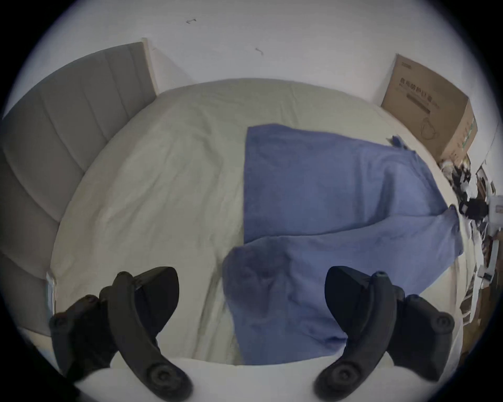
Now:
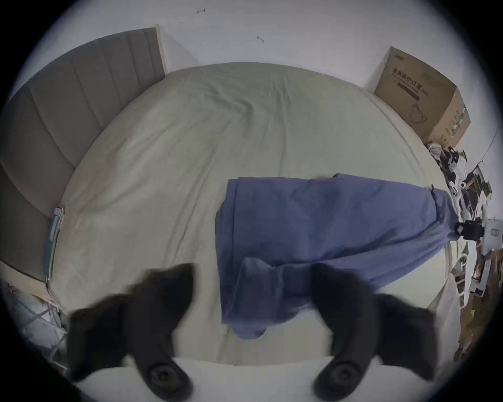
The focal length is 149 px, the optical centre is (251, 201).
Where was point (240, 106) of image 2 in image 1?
[238, 158]
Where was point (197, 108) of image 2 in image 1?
[181, 160]
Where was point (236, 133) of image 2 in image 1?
[234, 220]
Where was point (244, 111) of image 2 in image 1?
[244, 169]
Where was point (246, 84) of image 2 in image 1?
[245, 114]
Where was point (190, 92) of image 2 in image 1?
[175, 128]
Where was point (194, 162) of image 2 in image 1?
[180, 275]
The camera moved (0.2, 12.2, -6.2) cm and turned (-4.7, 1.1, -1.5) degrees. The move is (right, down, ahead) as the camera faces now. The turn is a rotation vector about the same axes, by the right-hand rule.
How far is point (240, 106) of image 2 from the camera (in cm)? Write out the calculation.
In image 1: (238, 158)
Lens distortion: too large to triangulate
Depth ≈ 28.4 cm
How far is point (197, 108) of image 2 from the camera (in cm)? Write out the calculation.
In image 1: (181, 160)
Lens distortion: too large to triangulate
Depth ≈ 28.3 cm
